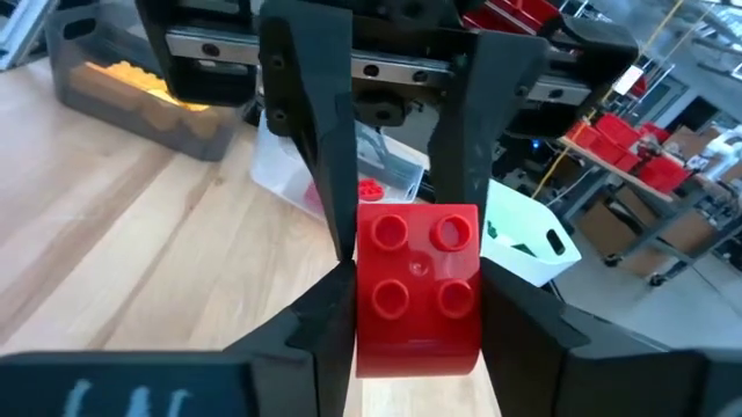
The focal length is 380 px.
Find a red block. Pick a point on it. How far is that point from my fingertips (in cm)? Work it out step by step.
Where the fingertips would meet: pixel (409, 275), depth ≈ 10.9 cm
Red block: pixel (419, 238), depth ≈ 9.5 cm
Ahead = object depth − fingertip depth = 9.5 − 10.9 = -1.4 cm
Right of the fingertips ≈ 0.1 cm
Down from the fingertips ≈ -1.2 cm
Straight-line distance = √(ahead² + right² + down²) = √((-1.4)² + 0.1² + (-1.2)²) = 1.8 cm
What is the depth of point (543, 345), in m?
0.064
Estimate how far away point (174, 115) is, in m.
0.383
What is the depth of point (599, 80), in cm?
15.9
